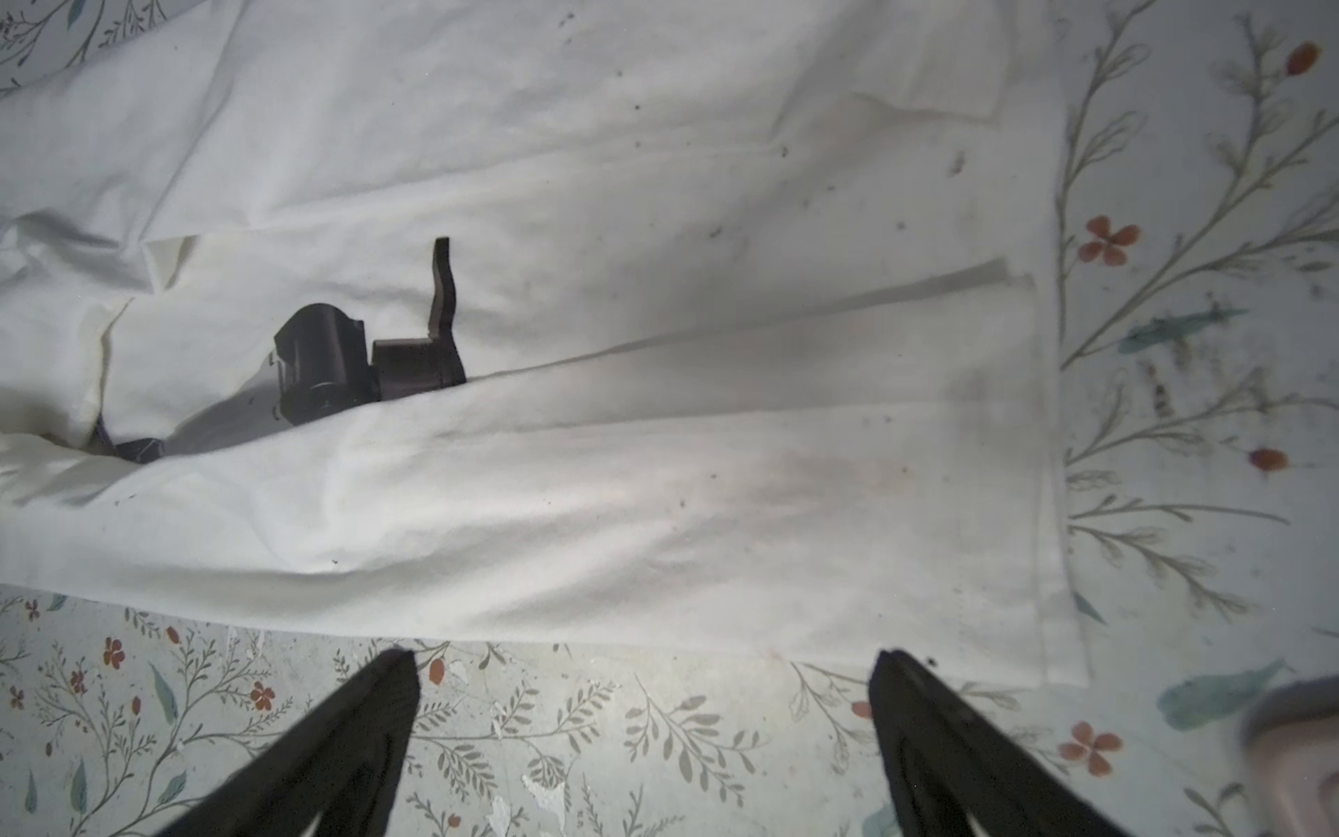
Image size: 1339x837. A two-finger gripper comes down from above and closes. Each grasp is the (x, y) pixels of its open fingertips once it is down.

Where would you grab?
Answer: [[273, 564], [278, 640]]

